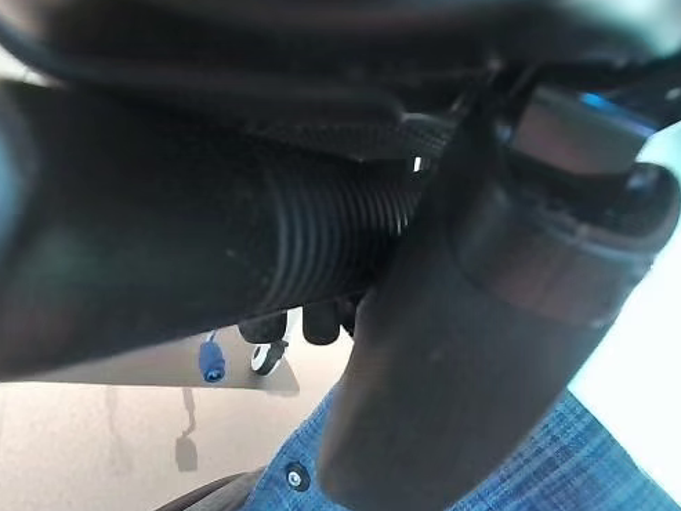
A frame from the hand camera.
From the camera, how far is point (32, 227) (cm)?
4.2 cm

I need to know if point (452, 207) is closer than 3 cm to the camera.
no

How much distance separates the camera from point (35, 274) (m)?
0.043 m

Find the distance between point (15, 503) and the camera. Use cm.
61.2 cm

